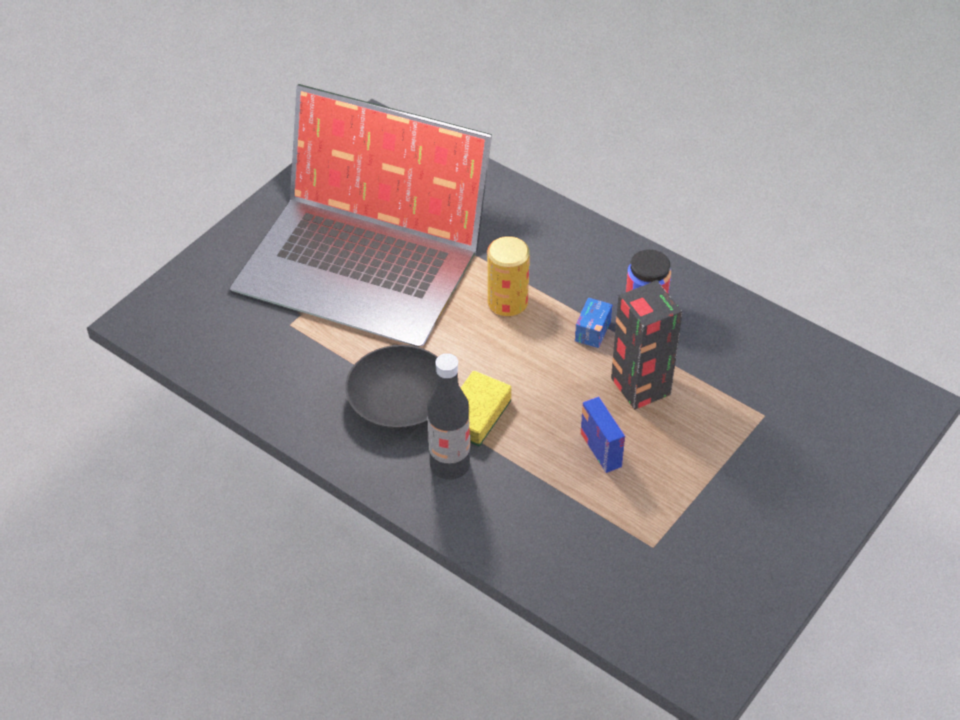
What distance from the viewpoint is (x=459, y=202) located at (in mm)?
2593

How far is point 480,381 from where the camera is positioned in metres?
2.412

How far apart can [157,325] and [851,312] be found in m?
1.674

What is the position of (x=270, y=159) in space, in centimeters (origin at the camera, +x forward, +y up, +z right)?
(386.8, 49.1, -51.3)

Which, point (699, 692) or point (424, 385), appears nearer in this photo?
point (699, 692)

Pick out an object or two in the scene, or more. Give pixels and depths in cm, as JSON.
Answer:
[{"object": "can", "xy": [508, 276], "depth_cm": 247.3}, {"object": "box", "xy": [645, 344], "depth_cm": 230.9}]

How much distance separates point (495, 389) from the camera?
240.2cm

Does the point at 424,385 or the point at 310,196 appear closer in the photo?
the point at 424,385

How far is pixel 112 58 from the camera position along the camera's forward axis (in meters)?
4.128

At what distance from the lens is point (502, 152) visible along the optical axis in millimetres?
3882

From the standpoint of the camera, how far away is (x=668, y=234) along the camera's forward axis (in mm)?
3693

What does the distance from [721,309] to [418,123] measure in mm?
575

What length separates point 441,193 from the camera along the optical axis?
8.523 feet

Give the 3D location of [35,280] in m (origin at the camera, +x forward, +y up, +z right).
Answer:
(3.602, 0.181, -1.013)

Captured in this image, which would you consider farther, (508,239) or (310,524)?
(310,524)

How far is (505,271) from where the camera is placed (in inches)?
97.03

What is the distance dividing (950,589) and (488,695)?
92.2 cm

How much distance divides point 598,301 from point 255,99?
5.838ft
